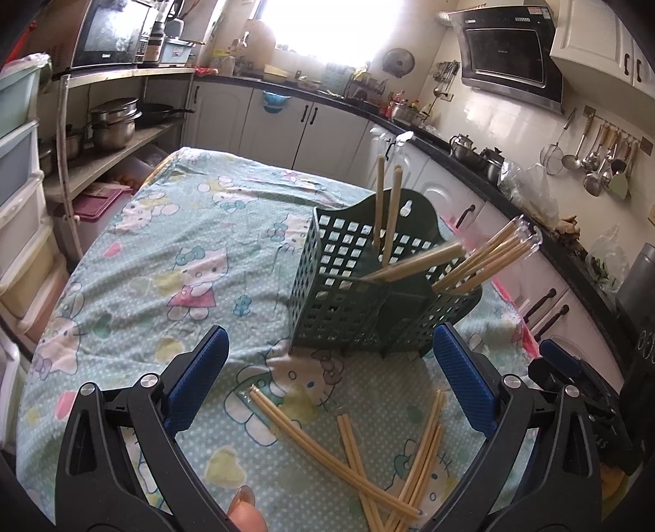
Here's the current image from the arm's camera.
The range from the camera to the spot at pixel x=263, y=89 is 52.1 inches.
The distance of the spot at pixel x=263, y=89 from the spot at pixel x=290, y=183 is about 49.7 inches.
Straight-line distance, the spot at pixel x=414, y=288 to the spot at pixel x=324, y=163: 67.8 inches.
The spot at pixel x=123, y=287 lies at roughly 8.3 inches from the camera.
